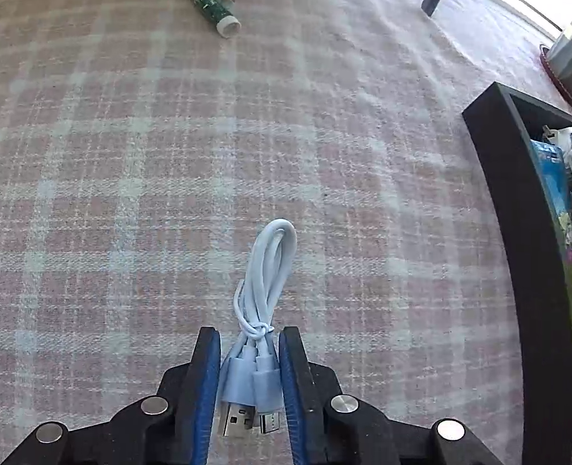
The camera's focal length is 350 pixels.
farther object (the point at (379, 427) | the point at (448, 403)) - the point at (448, 403)
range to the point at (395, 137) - 0.217 m
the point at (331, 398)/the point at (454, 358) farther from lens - the point at (454, 358)
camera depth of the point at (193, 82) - 0.191 m
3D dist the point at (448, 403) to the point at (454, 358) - 0.027 m
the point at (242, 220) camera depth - 0.171 m
